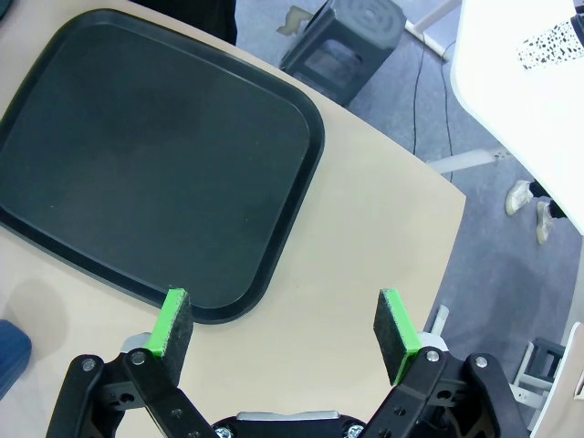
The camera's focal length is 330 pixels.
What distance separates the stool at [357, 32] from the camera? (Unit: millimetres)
Roughly 923 mm

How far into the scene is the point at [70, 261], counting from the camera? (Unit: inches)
Roughly 10.5 in

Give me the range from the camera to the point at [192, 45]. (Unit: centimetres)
Roughly 31.4 cm

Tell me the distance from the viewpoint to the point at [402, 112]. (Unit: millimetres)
Roughly 1448 mm

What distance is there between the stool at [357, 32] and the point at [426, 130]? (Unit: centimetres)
Roughly 73.6 cm

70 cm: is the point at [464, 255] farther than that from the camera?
Yep

